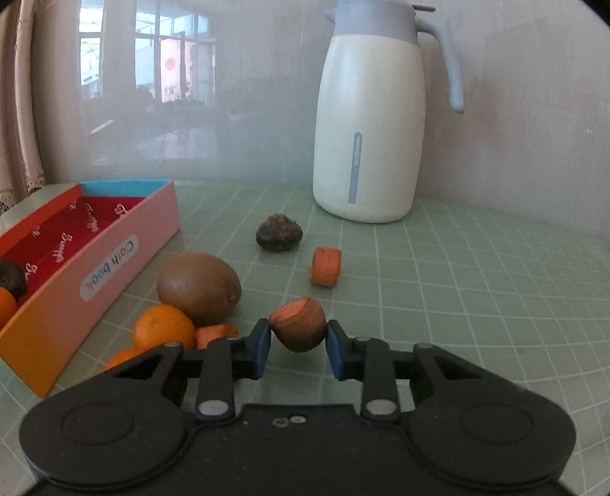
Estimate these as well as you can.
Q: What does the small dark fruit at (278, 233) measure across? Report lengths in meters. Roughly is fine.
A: Approximately 0.04 m
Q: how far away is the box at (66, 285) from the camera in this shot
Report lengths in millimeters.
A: Approximately 144 mm
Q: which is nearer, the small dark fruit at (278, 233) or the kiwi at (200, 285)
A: The kiwi
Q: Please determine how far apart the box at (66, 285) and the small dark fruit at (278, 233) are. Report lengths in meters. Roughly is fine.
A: Approximately 0.18 m
